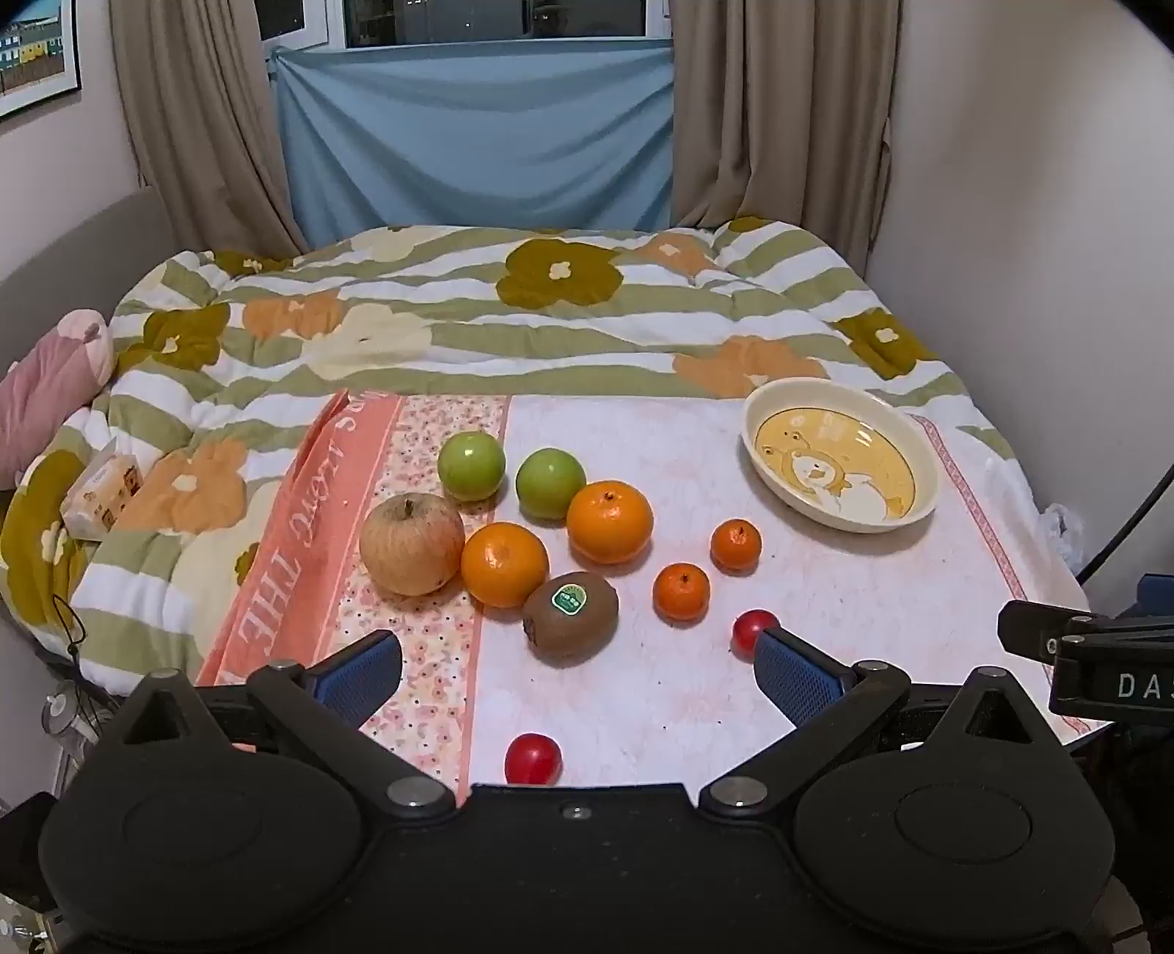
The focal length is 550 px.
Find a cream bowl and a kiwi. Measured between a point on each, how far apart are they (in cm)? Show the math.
Cream bowl: at (772, 398), depth ≈ 50.1 cm
Kiwi: at (569, 617), depth ≈ 32.5 cm
Difference across the image ≈ 25.9 cm
Depth difference = 50.1 - 32.5 = 17.6 cm
Distance = √(difference across the image² + depth difference²) = √(25.9² + 17.6²) = 31.3 cm
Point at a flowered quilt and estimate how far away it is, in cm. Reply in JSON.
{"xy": [234, 349], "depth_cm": 90.5}
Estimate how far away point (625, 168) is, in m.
1.39
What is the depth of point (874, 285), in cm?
139.0
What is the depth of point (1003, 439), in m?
0.74
